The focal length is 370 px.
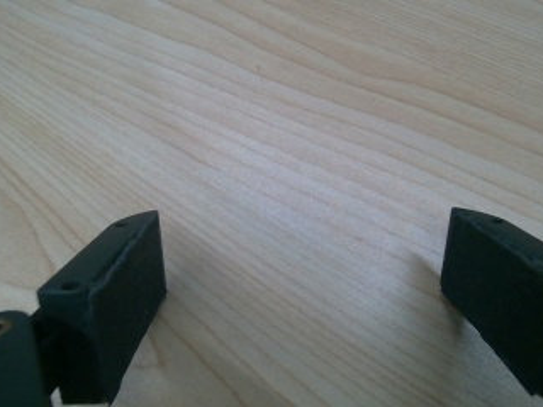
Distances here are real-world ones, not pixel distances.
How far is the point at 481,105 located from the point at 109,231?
0.437 ft

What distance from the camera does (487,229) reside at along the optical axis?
7.4 cm

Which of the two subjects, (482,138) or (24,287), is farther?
(482,138)

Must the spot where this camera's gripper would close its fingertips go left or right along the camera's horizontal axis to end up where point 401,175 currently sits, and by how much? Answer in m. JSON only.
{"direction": "right", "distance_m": 0.034}

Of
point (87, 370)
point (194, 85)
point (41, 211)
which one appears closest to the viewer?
point (87, 370)

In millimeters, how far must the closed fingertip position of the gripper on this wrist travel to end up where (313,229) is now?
4

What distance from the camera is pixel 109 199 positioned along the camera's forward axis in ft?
0.387

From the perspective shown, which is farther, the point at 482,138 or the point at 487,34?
the point at 487,34

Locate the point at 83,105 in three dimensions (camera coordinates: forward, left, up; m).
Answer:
(0.137, 0.070, 0.036)

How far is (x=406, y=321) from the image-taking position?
9.9 centimetres

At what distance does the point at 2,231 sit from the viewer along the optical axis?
4.42 inches

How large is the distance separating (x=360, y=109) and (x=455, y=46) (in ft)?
0.184

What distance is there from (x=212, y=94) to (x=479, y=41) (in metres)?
0.114

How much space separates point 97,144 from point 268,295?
8.0 cm

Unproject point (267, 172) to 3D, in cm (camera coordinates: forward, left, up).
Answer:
(12.2, 0.1, 1.0)

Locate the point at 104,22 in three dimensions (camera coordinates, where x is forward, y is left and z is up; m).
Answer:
(0.161, 0.073, 0.079)

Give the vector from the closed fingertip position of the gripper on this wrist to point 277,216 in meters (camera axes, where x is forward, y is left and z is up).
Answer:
(0.002, 0.007, 0.003)

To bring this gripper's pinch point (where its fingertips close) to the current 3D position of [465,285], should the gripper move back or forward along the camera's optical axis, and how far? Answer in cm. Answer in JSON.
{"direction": "back", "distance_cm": 3.3}

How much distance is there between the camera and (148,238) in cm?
8.0

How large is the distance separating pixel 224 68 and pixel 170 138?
1.52 inches

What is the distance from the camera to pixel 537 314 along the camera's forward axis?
6.1cm

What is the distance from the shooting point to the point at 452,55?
0.491 feet

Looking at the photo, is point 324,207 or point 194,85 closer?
point 324,207

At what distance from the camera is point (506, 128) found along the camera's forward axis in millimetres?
131

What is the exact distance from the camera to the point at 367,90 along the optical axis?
14.0 centimetres

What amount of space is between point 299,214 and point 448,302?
49 millimetres

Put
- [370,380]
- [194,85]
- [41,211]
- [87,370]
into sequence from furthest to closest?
[194,85]
[41,211]
[370,380]
[87,370]
